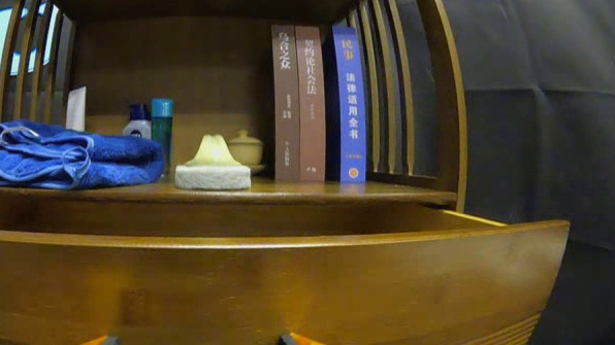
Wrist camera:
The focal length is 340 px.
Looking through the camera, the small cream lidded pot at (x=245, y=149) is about 0.52 metres away.
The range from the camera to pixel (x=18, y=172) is 0.22 metres.
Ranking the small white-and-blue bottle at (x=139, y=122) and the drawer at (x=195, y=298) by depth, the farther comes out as the small white-and-blue bottle.
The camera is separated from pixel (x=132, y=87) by 0.54 metres.
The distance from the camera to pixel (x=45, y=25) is 0.37 metres.
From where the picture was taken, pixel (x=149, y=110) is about 0.55 metres away.
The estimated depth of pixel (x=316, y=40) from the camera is 0.48 metres.
